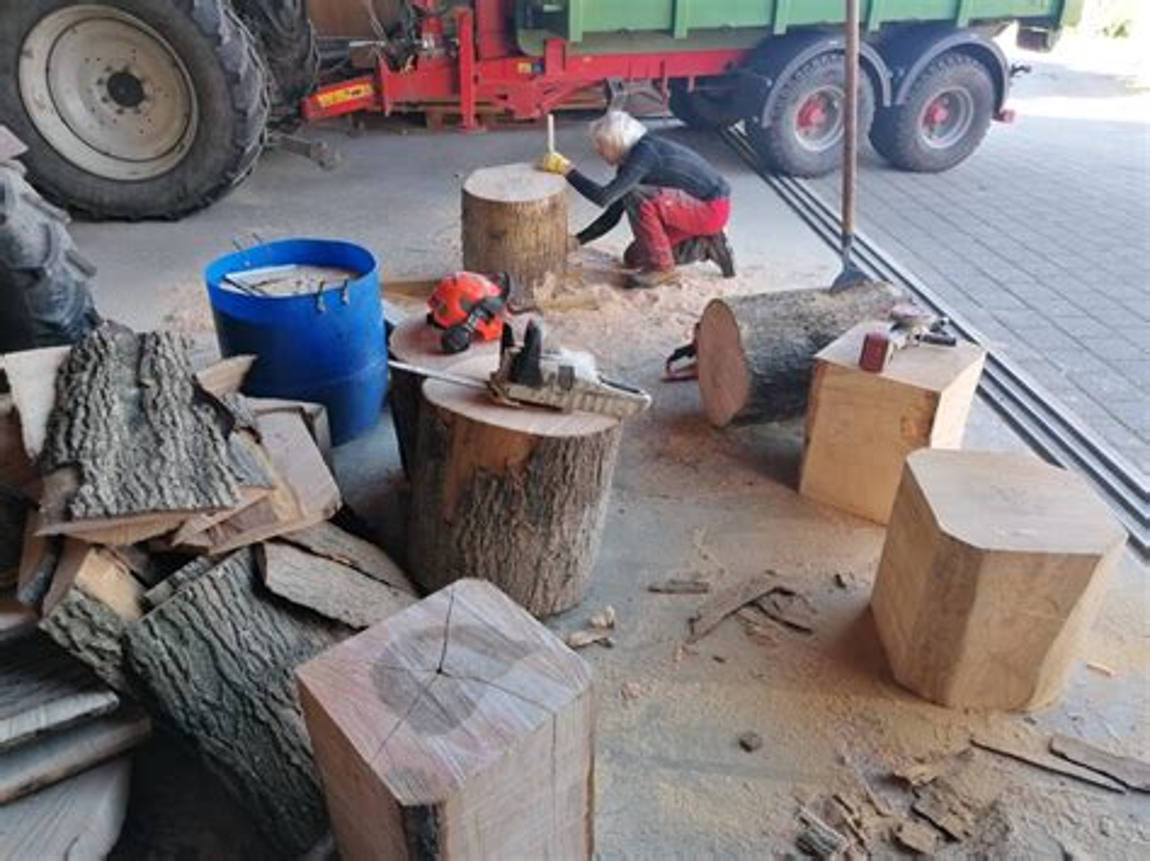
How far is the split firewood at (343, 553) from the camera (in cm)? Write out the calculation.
Endpoints: (282, 537), (416, 595)
Physical size ≈ 40.7 cm
Size in the image = sqrt((416 - 282)^2 + (595 - 537)^2) = 146 px
Focal length ≈ 870 px
Distance = focal length * physical size / size in the image = 870 * 40.7 / 146 = 242.5 cm
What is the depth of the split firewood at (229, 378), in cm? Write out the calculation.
Endpoints: (201, 385), (255, 357)
Physical size ≈ 19.5 cm
Size in the image = sqrt((255 - 201)^2 + (385 - 357)^2) = 61 px
Distance = focal length * physical size / size in the image = 870 * 19.5 / 61 = 278.1 cm
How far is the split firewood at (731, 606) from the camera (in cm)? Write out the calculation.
Endpoints: (687, 637), (779, 576)
Physical size ≈ 33.1 cm
Size in the image = sqrt((779 - 687)^2 + (637 - 576)^2) = 110 px
Distance = focal length * physical size / size in the image = 870 * 33.1 / 110 = 261.8 cm
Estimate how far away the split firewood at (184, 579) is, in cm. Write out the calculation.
Endpoints: (146, 605), (218, 555)
Physical size ≈ 20.8 cm
Size in the image = sqrt((218 - 146)^2 + (605 - 555)^2) = 88 px
Distance = focal length * physical size / size in the image = 870 * 20.8 / 88 = 205.6 cm
